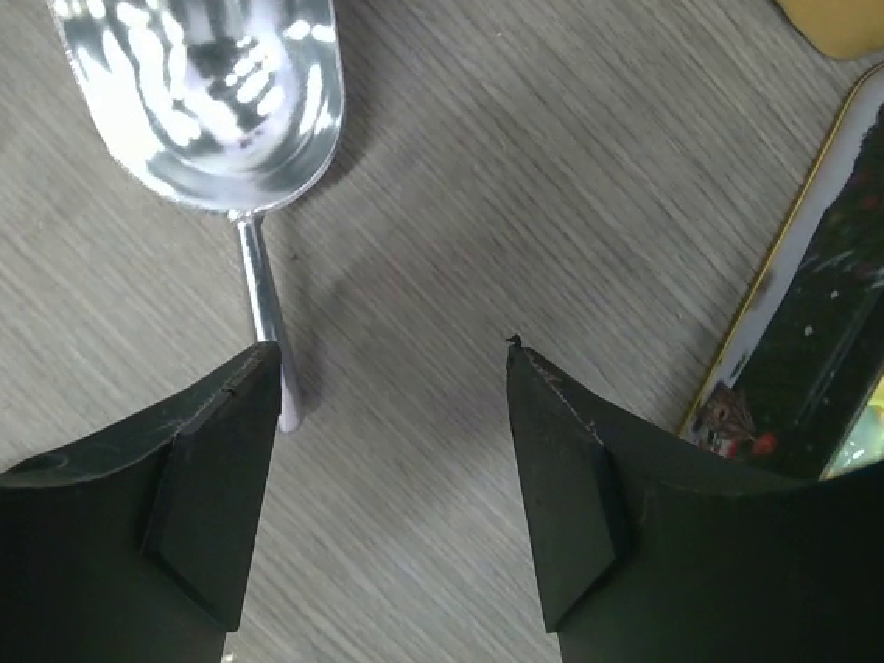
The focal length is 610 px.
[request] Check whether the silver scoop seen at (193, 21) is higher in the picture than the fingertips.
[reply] Yes.
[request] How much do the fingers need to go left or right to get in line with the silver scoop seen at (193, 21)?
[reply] Probably 3.9 cm to the left.
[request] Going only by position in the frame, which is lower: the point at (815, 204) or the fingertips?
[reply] In the frame, the fingertips appear lower than the point at (815, 204).
